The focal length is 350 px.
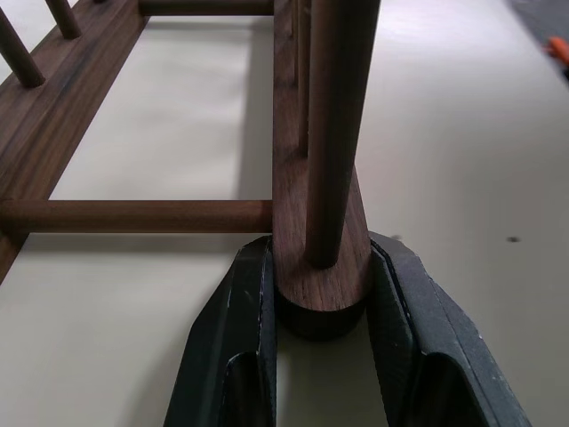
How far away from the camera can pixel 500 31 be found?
229mm

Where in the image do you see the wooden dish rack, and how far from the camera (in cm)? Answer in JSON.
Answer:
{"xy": [311, 223], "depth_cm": 7.4}

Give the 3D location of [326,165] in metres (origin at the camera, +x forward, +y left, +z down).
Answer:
(0.062, -0.008, -0.009)

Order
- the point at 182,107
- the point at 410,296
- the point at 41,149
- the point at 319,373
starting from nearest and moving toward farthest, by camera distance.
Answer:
the point at 410,296
the point at 319,373
the point at 41,149
the point at 182,107

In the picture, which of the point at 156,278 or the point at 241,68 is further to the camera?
the point at 241,68

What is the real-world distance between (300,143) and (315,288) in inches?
1.93

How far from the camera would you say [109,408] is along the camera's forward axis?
84 mm

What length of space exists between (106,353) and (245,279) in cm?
4.9

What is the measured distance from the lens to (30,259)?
113mm

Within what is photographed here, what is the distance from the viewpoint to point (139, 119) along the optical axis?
16.1cm

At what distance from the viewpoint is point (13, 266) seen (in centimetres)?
11.2

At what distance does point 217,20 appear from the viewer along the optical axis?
0.732 feet

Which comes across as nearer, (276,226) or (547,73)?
(276,226)

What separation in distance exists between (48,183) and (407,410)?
131mm

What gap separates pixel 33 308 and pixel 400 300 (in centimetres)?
10.1

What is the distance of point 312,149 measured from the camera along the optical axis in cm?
6.3

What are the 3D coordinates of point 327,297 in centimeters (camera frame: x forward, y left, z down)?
(7.6, -0.9, 1.8)

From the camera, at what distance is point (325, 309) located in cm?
7.5
